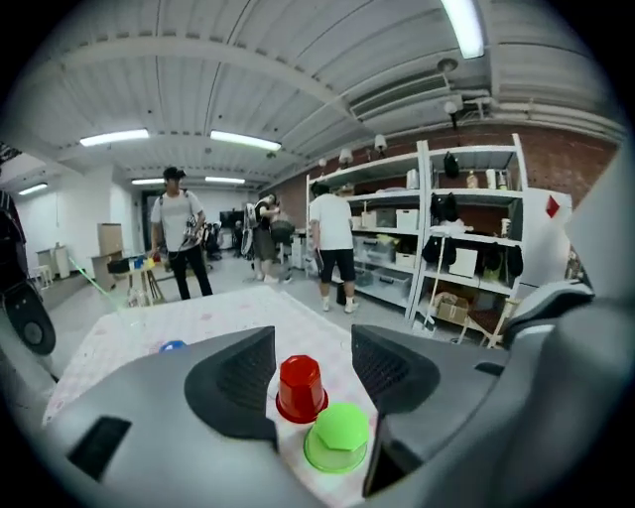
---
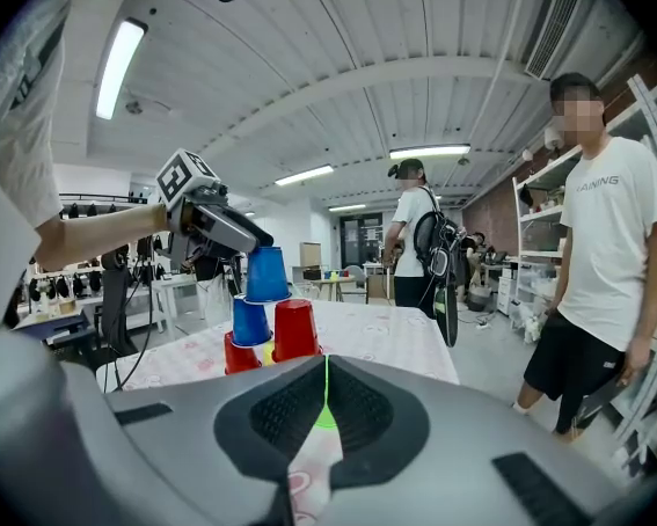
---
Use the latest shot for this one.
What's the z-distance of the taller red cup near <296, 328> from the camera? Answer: 0.7ft
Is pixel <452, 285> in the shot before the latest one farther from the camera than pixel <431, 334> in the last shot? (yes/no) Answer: yes
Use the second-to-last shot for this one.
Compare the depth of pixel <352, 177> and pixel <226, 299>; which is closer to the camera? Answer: pixel <226, 299>
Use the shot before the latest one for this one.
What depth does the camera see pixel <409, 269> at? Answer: 5.0ft
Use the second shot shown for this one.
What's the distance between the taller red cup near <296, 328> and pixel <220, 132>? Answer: 10.3ft
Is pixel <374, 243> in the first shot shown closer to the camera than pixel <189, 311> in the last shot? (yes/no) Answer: yes
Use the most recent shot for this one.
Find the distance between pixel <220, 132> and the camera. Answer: 6.6ft
